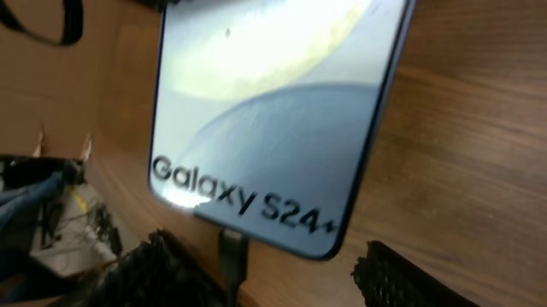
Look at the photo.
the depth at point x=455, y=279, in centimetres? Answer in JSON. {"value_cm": 25.0}
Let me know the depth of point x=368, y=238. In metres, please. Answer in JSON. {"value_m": 0.298}
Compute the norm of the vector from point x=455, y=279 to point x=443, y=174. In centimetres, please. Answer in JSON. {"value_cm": 9.6}
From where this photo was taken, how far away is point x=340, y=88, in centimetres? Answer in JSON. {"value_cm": 7.7}
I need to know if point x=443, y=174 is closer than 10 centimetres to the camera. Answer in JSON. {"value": false}
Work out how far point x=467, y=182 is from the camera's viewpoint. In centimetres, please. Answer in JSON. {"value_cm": 25.1}
